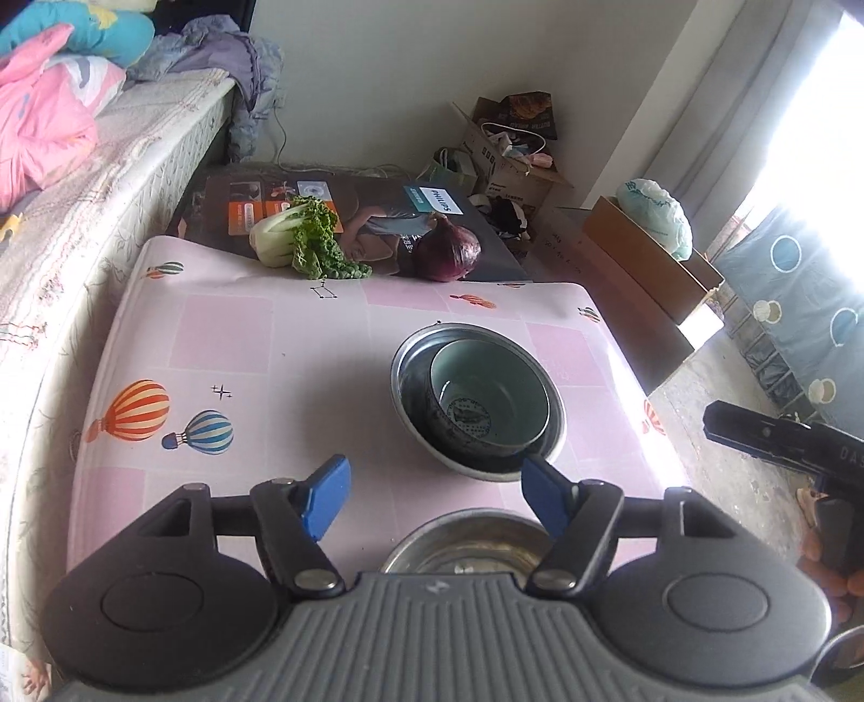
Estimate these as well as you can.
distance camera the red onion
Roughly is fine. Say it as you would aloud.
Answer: Fifty-five centimetres.
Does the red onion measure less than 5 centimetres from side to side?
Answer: No.
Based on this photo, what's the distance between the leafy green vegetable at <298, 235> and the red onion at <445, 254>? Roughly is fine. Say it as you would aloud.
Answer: Twenty-one centimetres.
